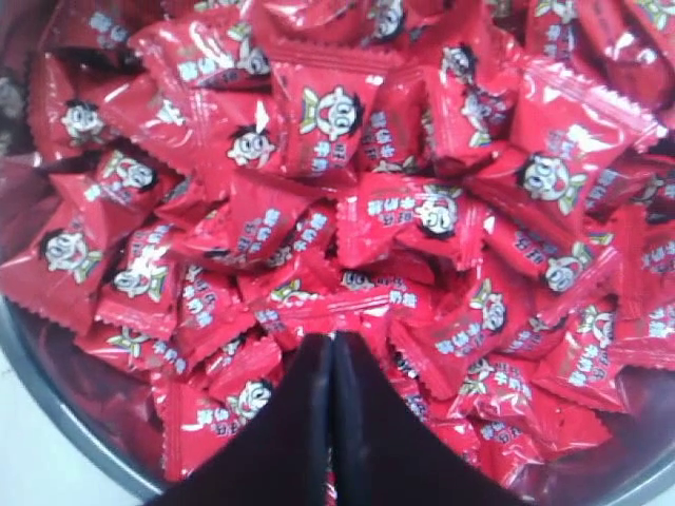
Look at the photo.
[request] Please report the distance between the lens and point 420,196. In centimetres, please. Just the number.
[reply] 14.2
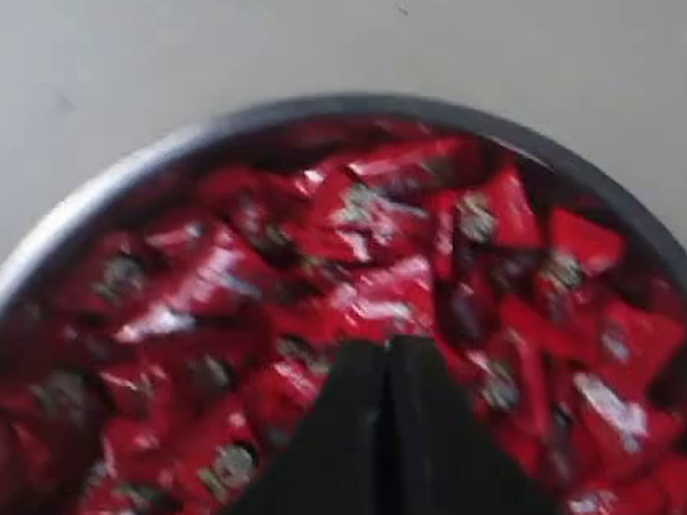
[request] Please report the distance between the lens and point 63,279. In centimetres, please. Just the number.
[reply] 24.9
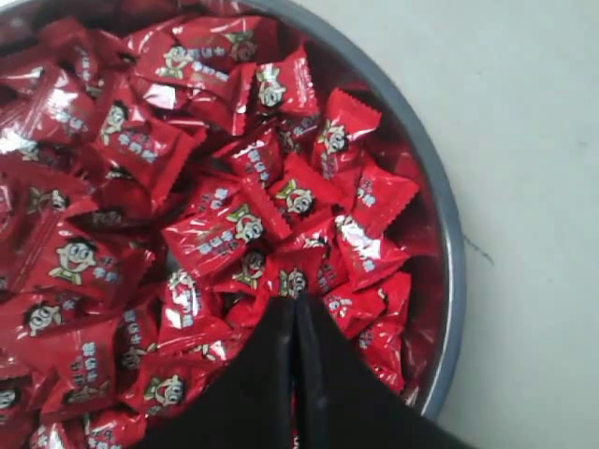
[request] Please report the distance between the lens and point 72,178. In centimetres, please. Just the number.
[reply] 17.5
